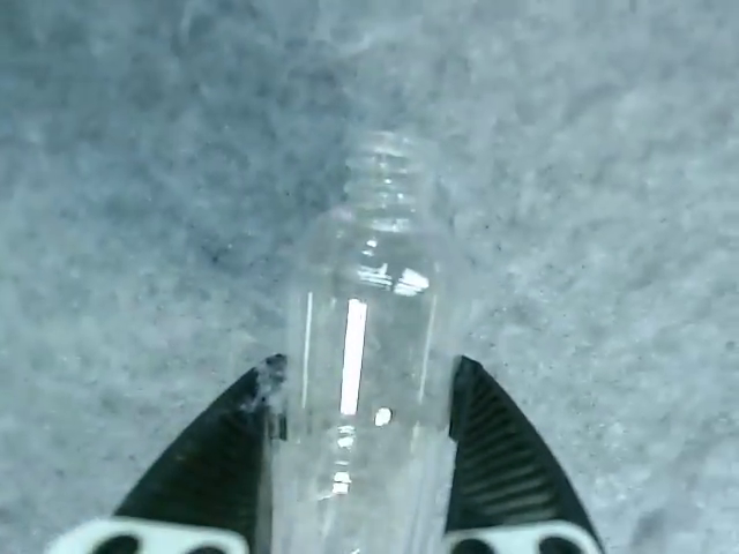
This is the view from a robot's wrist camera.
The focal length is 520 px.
| measured depth of point (x=342, y=401) | 13.4 cm. |
| point (x=667, y=82) depth estimate | 11.8 cm. |
| point (x=206, y=58) depth estimate | 11.3 cm. |
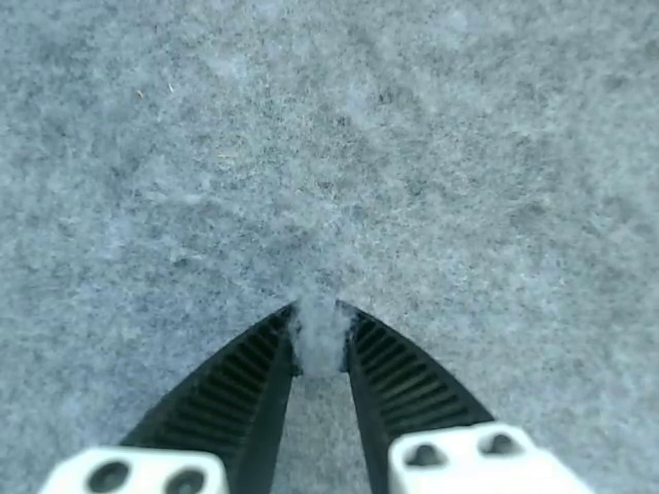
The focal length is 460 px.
| measured depth of point (x=391, y=309) | 13.1 cm. |
| point (x=628, y=347) depth estimate | 12.7 cm. |
| point (x=654, y=371) depth estimate | 12.6 cm. |
